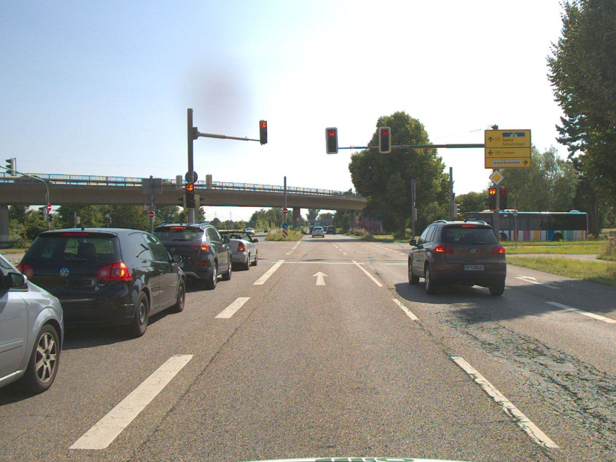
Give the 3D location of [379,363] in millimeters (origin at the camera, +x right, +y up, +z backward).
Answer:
(809, -1417, -6979)

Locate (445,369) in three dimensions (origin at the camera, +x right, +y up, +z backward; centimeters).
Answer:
(148, -143, -666)

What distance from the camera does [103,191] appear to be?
78.7 meters

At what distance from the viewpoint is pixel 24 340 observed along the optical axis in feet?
17.9

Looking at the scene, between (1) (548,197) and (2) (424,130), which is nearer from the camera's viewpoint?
(1) (548,197)

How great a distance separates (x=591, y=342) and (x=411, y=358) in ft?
9.48

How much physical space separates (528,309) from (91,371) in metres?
8.26

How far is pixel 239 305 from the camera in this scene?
1199 centimetres

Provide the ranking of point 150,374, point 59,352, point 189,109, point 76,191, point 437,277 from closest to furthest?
point 59,352, point 150,374, point 437,277, point 189,109, point 76,191

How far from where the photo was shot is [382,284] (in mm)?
16636

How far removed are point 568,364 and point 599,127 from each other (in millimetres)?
16184

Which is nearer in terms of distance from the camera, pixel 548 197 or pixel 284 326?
pixel 284 326

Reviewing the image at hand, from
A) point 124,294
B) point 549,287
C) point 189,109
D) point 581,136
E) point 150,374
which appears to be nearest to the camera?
point 150,374

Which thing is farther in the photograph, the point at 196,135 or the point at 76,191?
the point at 76,191

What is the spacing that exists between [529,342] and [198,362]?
4.44m

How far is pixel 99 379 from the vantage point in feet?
21.0

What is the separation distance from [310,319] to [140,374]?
4228mm

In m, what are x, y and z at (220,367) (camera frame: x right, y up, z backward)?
(-0.96, -1.41, -6.80)

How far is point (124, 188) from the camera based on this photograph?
3112 inches

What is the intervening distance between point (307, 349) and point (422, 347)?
1474 mm

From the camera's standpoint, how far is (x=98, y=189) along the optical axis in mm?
76230

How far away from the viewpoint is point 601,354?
24.3ft

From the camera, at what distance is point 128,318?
833 centimetres
